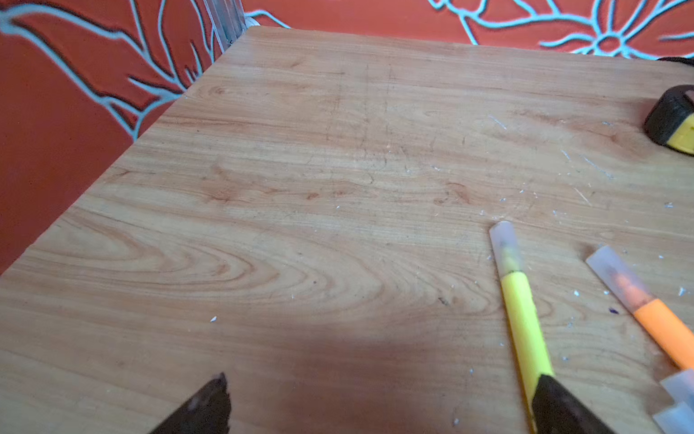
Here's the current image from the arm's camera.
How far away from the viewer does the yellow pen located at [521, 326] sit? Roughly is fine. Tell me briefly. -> Looks like 15cm.
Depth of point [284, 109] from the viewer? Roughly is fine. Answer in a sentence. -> Point [284, 109] sits about 31cm away.
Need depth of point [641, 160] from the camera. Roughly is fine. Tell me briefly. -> About 23cm.
